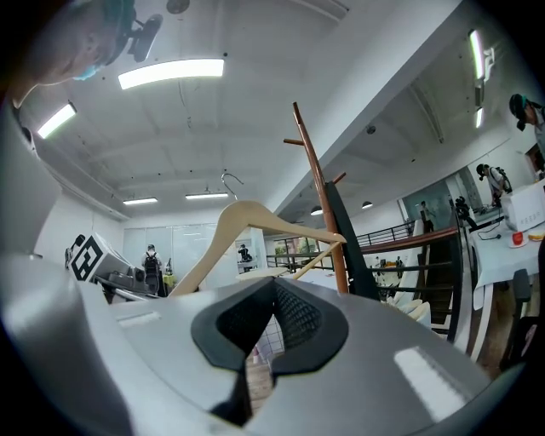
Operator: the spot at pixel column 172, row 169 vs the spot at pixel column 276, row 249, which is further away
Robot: The spot at pixel column 276, row 249
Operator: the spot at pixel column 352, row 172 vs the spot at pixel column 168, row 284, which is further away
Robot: The spot at pixel column 352, row 172
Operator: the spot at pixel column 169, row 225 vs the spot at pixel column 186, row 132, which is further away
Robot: The spot at pixel column 169, row 225
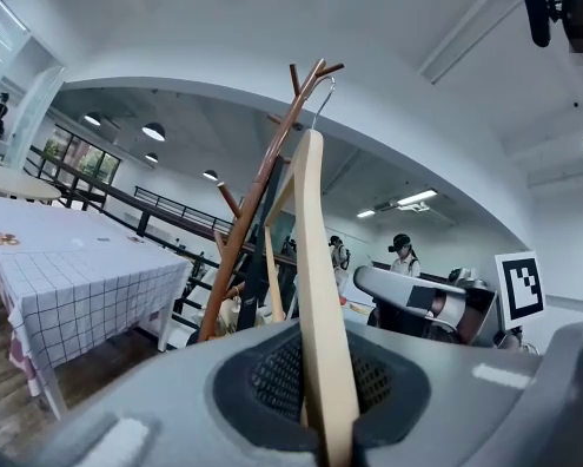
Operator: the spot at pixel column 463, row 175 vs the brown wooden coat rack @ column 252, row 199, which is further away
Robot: The spot at pixel column 463, row 175
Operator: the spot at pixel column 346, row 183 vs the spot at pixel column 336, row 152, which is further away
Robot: The spot at pixel column 346, row 183
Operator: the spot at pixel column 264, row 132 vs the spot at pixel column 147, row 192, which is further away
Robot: The spot at pixel column 147, row 192
